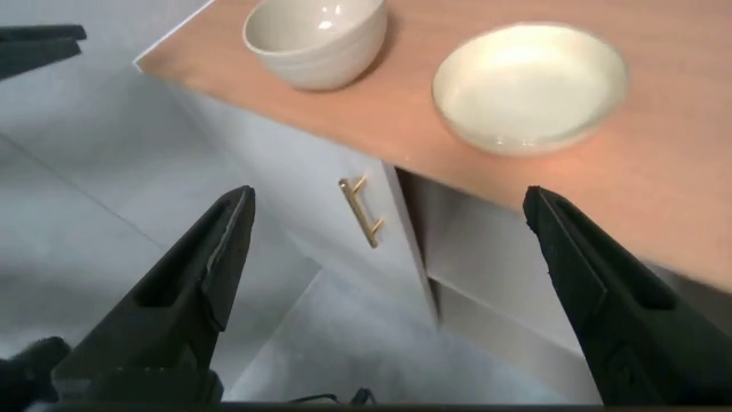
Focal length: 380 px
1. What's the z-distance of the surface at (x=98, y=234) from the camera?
About 24.1 in
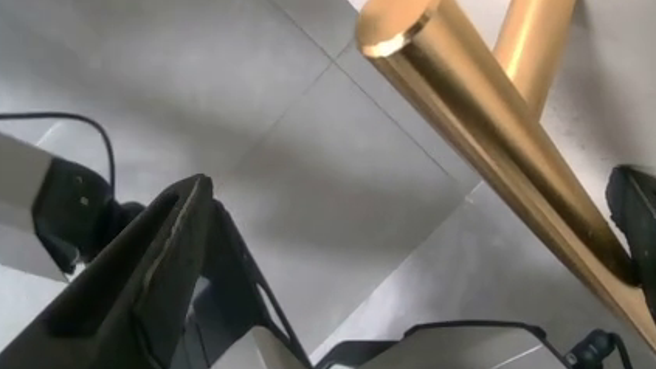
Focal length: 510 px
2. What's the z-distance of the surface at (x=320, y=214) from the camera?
About 30.9 in
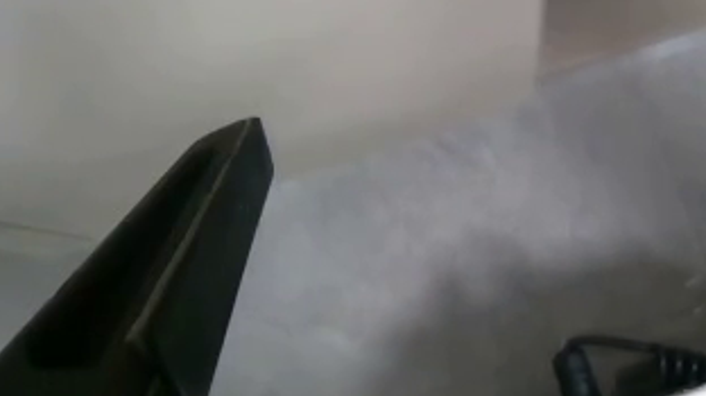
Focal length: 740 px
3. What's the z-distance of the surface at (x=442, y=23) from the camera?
About 16.2 in
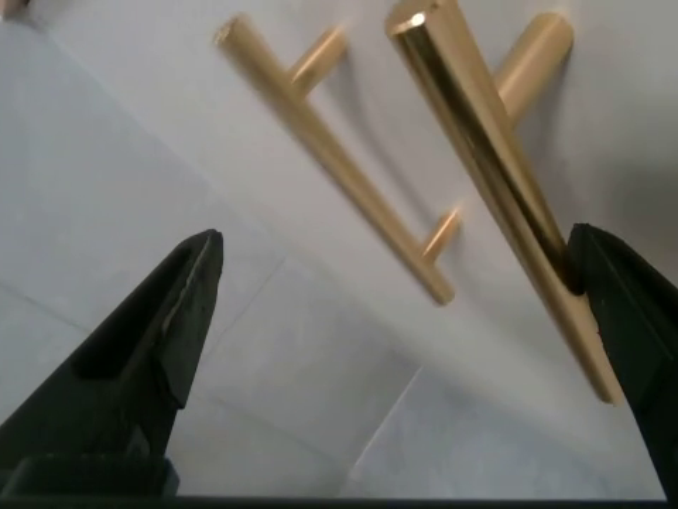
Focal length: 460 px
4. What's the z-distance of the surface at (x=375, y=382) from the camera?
About 30.7 in
